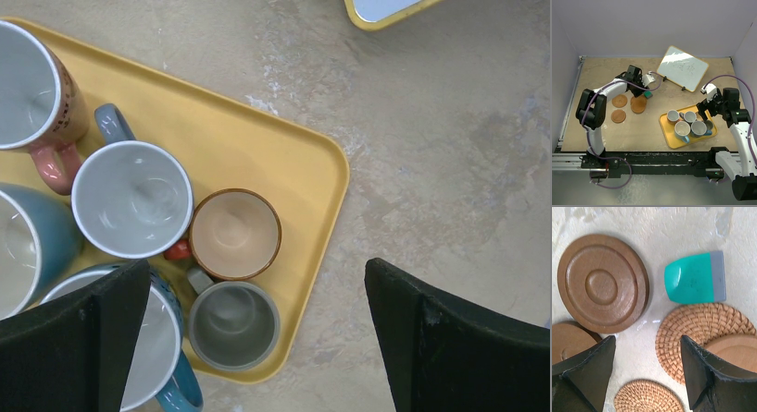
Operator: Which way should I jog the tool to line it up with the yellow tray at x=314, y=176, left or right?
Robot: right
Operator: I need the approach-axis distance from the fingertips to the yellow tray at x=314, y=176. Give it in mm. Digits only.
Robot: 148
